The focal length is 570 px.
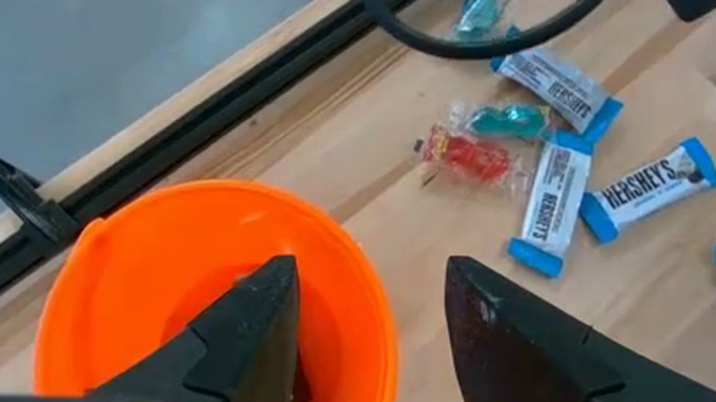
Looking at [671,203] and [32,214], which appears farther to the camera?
[671,203]

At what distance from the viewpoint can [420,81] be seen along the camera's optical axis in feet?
1.285

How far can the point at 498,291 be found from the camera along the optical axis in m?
0.089

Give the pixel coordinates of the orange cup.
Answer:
(203,298)

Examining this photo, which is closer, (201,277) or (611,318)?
(201,277)

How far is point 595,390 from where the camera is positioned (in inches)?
2.45

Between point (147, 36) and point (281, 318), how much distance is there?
142.8 centimetres

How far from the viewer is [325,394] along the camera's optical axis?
0.259 metres

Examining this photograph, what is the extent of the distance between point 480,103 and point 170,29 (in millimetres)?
1164

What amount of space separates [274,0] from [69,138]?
0.588m

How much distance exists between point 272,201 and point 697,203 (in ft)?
0.936

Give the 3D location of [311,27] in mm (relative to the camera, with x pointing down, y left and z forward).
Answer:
(-119, 32, 388)

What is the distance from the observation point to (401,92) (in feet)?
1.276

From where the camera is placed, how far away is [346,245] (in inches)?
9.50

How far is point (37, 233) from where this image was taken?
0.324 meters

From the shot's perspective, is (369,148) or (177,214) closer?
(177,214)

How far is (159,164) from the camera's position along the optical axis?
0.360 m

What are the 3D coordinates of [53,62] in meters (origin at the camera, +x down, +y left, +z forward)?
(-0.334, 0.735, 1.325)
